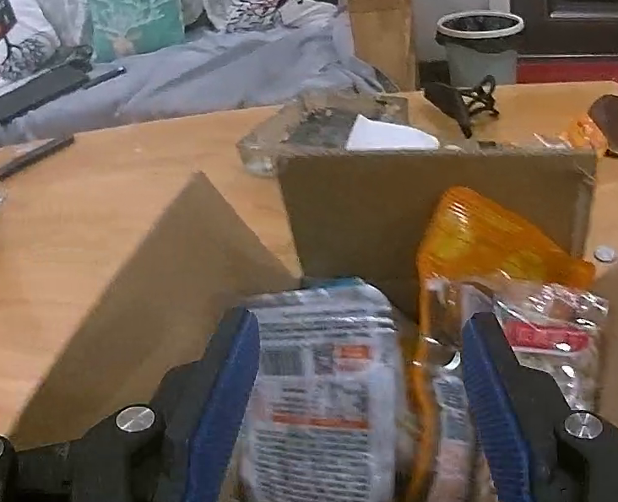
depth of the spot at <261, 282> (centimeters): 23.6
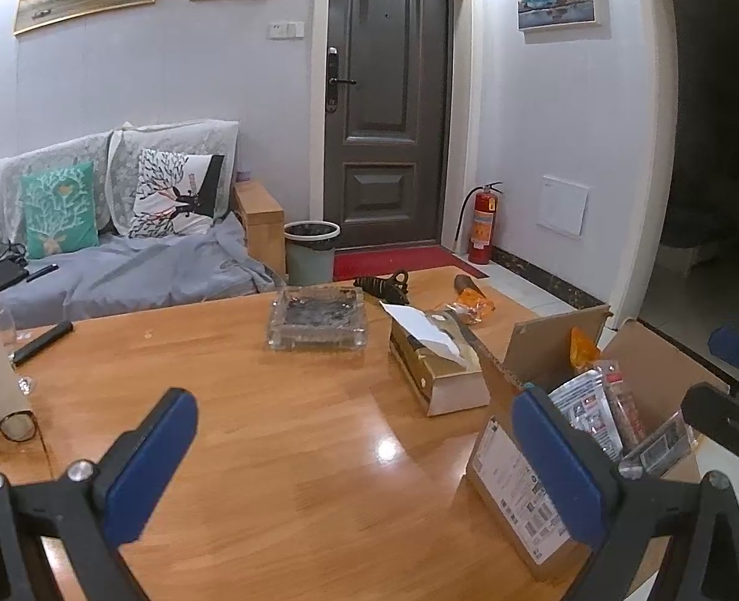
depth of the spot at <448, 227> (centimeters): 245.5
